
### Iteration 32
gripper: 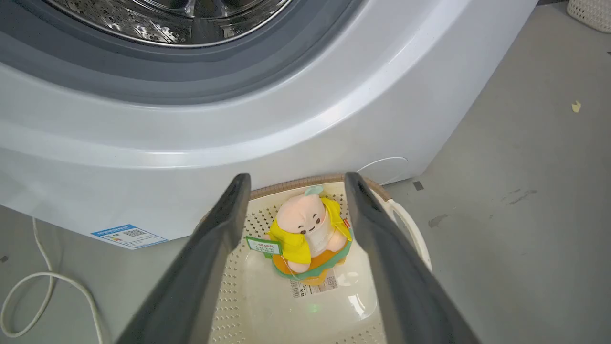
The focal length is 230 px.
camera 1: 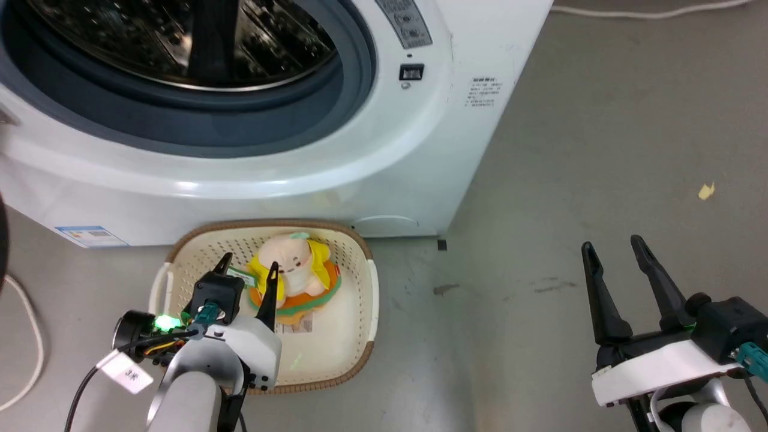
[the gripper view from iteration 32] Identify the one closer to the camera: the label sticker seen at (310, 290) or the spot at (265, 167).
The spot at (265, 167).
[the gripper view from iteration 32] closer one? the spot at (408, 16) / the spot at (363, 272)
The spot at (408, 16).

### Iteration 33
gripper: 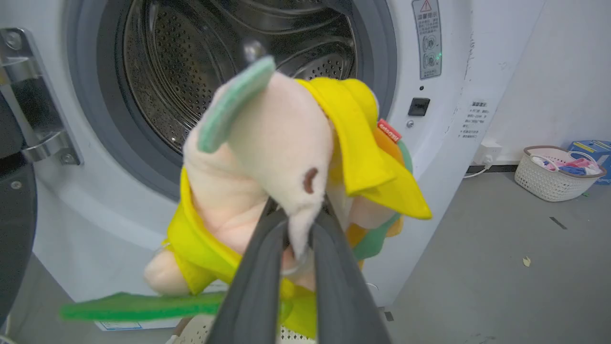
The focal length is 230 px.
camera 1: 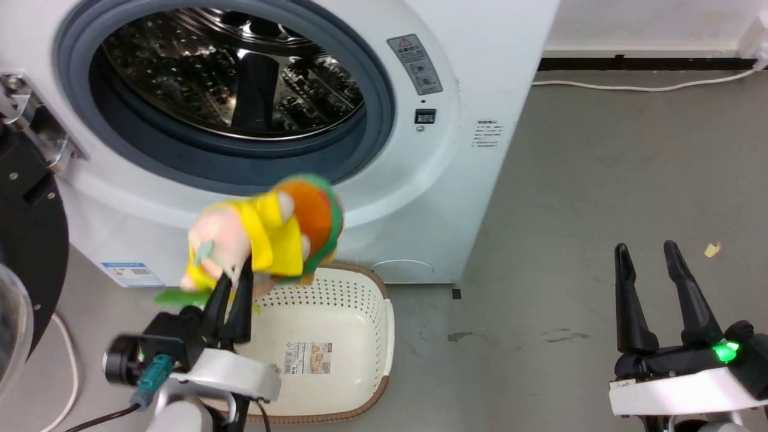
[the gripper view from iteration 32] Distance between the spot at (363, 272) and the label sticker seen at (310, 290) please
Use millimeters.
100 millimeters.
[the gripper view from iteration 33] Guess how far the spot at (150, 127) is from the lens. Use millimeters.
332 millimeters.
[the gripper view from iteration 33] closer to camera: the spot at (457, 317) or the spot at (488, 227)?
The spot at (457, 317).
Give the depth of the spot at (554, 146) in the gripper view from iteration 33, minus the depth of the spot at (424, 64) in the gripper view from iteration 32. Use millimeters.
835 millimeters.
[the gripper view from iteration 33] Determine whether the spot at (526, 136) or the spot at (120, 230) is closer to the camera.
The spot at (120, 230).
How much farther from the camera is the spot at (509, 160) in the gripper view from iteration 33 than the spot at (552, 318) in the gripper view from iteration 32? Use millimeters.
723 millimeters.
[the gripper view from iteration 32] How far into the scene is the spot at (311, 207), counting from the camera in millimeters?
333 millimeters.
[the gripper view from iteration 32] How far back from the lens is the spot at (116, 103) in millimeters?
215 millimeters.
